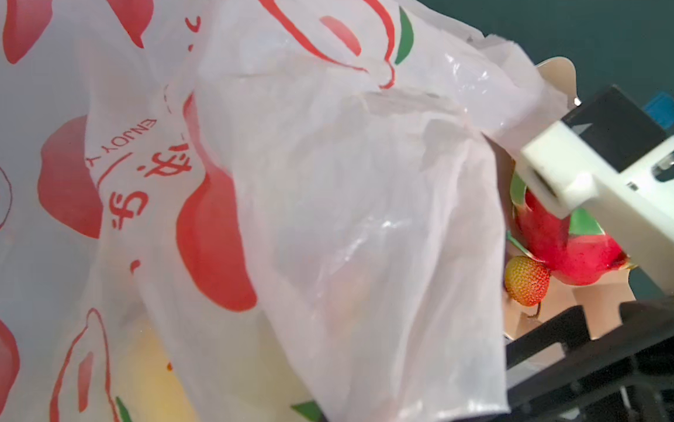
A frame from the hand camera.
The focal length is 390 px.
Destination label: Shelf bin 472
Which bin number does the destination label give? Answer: Bin 472
distance camera the red-pink dragon fruit located at (574, 247)
Report lengths in mm. Just the number. Answer: 321
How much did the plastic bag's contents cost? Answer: Can't tell from the photo.
Camera distance of the surface at (560, 392) (mm)? Just the number. Answer: 129
I need to know which of the surface at (580, 281) and the surface at (613, 212) is farther from the camera. Answer: surface at (580, 281)
Give the depth of the surface at (545, 329) relative to the camera. Report lengths in mm. Just the number. Answer: 206
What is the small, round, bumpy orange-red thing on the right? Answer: It looks like a lychee or a similar small fruit.
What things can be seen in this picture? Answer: A white plastic bag with red and green printing, some fruit in a pale container, and black and white gripper parts.
